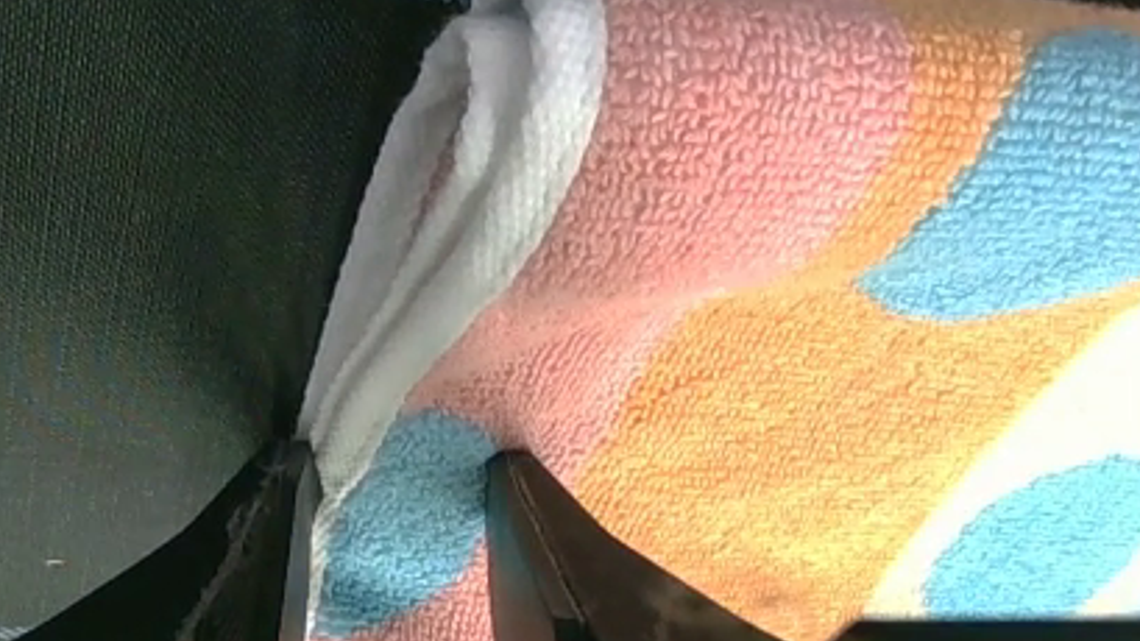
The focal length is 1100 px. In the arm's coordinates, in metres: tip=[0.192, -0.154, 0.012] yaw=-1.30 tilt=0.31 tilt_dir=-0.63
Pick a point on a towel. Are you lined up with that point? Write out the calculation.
Towel: at (884, 288)
Spot straight below the gripper: (396, 471)
Gap right in the picture ≈ 0.055 m
Gap up in the picture ≈ 0.033 m
Picture right, in the arm's axes = (cos(yaw), sin(yaw)) = (cos(-1.30), sin(-1.30)) = (0.267, -0.964)
Picture up, in the arm's axes = (-sin(yaw), cos(yaw)) = (0.964, 0.267)
Move = gap right × picture right + gap up × picture up = 0.055 × (0.267, -0.964) + 0.033 × (0.964, 0.267) = (0.046, -0.044) m
New position = tip + move = (0.192, -0.154) + (0.046, -0.044) = (0.238, -0.198) m
Distance to move = √(0.046² + (-0.044)²) = 0.064 m
Lined up (within 0.02 m)? 0.064 ≥ 0.02, so no
